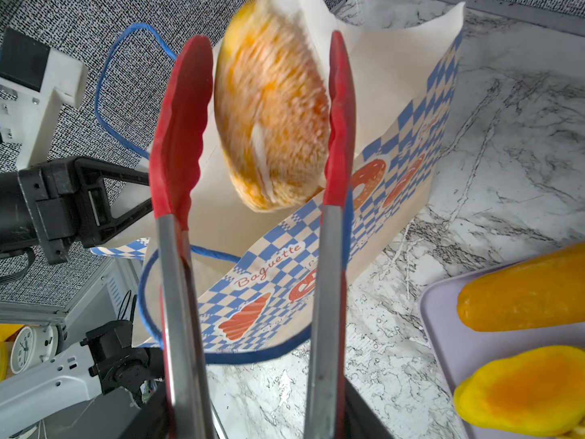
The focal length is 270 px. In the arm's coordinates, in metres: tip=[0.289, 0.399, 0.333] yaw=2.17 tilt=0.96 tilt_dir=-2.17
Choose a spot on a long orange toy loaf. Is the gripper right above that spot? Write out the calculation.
Long orange toy loaf: at (563, 295)
Where the gripper would land: (254, 388)
Gap right in the picture ≈ 0.190 m
Gap up in the picture ≈ 0.054 m
Picture right, in the arm's axes = (cos(yaw), sin(yaw)) = (cos(2.17), sin(2.17)) = (-0.564, 0.826)
Picture up, in the arm's axes = (-sin(yaw), cos(yaw)) = (-0.826, -0.564)
Move = gap right · picture right + gap up · picture up = 0.190 · (-0.564, 0.826) + 0.054 · (-0.826, -0.564) = (-0.152, 0.126) m
Goal = tip + move = (0.289, 0.399) + (-0.152, 0.126) = (0.137, 0.525) m
Distance to move = √((-0.152)² + 0.126²) = 0.197 m
Lined up (within 0.02 m)? 0.197 ≥ 0.02, so no
